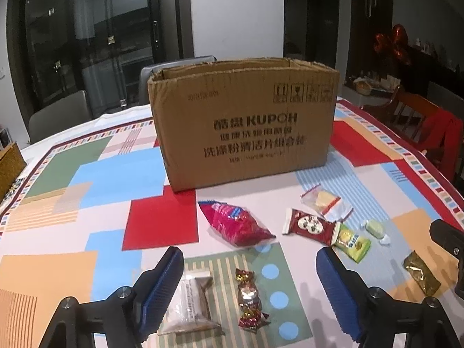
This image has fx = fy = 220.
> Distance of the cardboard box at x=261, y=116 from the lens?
9.6 inches
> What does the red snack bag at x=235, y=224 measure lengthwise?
2.7 inches
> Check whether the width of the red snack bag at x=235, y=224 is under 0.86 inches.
no
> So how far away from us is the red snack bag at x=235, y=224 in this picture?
8.2 inches
